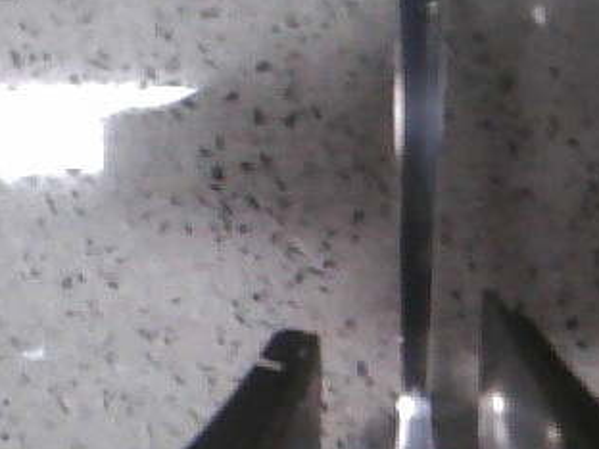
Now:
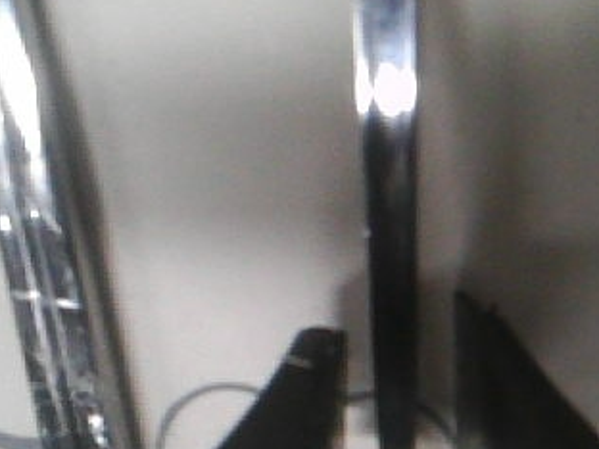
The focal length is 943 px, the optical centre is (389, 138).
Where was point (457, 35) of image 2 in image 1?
moved
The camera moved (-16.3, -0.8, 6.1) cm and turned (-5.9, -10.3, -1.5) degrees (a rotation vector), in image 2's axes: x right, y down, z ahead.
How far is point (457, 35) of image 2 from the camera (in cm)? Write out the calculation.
Match in image 1: it moved, so can't triangulate
Depth by eye: about 11.2 cm
